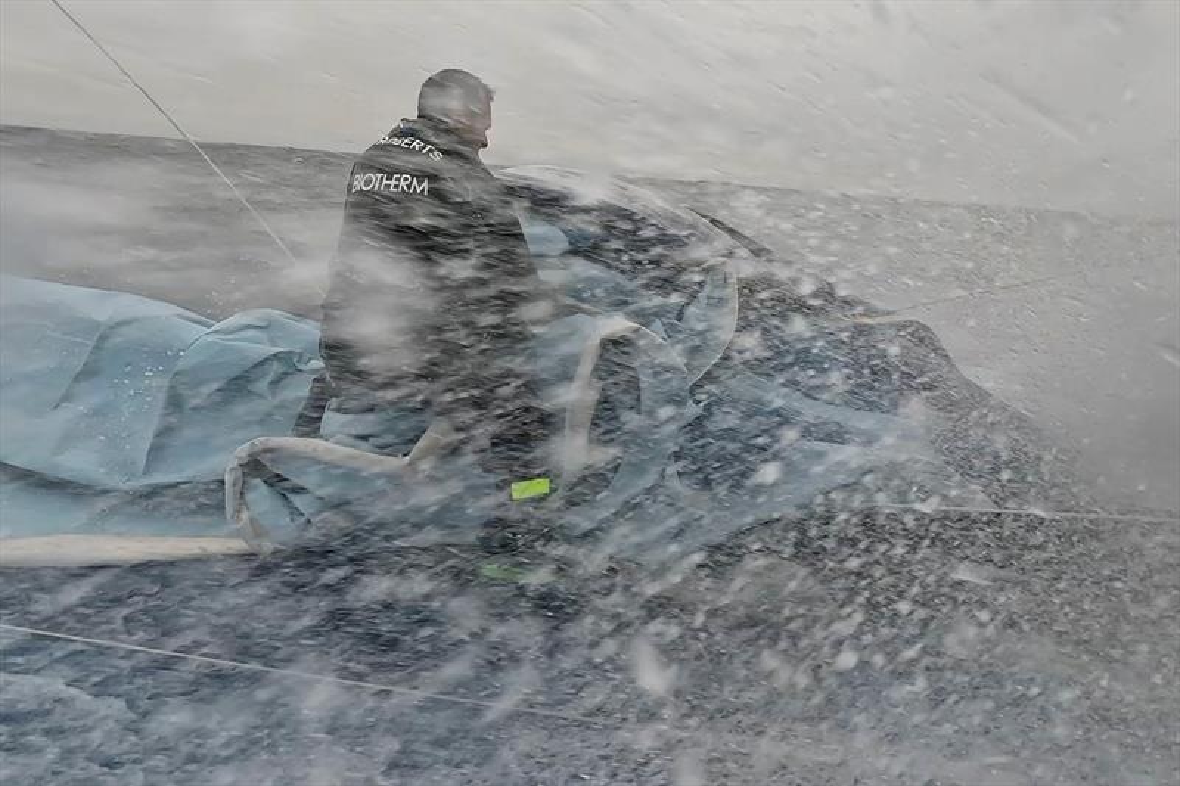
Give me the width of the sailor, please. Answer in meters. Leave out the unit.
0.64
Guess how far the sailor is from the lens. Answer in meters. Leave out the unit.
4.06
